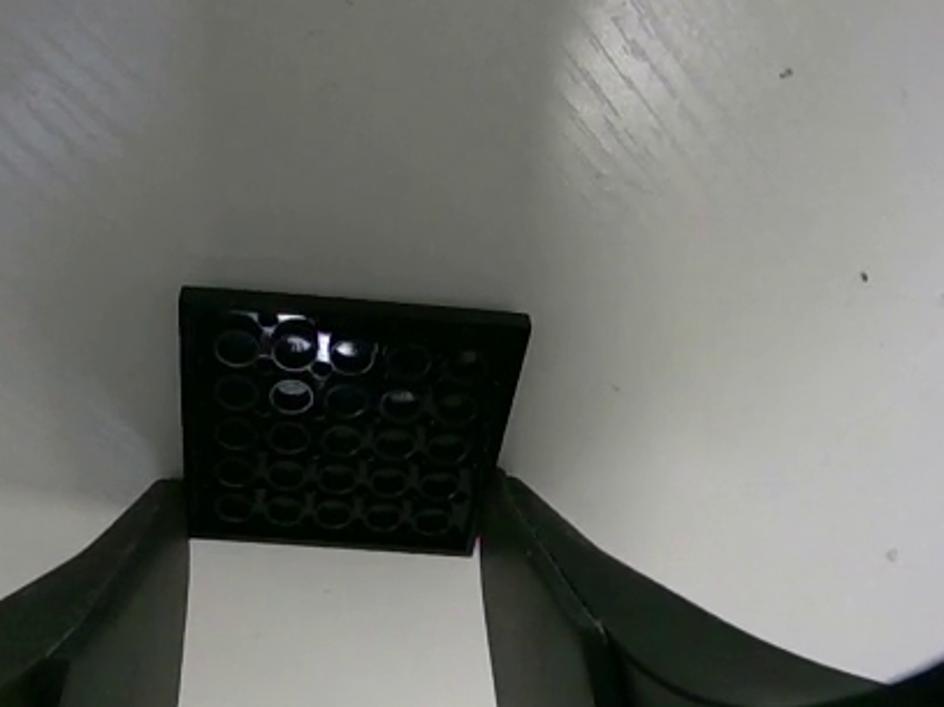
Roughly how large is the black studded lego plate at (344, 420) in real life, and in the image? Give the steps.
Real size ≈ 4.7 cm
Edge pixels: (184, 410), (501, 434)
Size in the image = √((501 - 184)² + (434 - 410)²) = 318 px
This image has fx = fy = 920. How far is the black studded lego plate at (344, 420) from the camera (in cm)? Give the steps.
Distance from the camera = focal length × real size / size in the image = 920 × 4.7 / 318 = 13.6 cm
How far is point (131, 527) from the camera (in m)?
0.113
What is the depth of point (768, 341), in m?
0.128
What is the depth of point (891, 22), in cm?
10.0
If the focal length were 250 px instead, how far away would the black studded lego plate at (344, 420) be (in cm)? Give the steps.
Distance from the camera = focal length × real size / size in the image = 250 × 4.7 / 318 = 3.7 cm
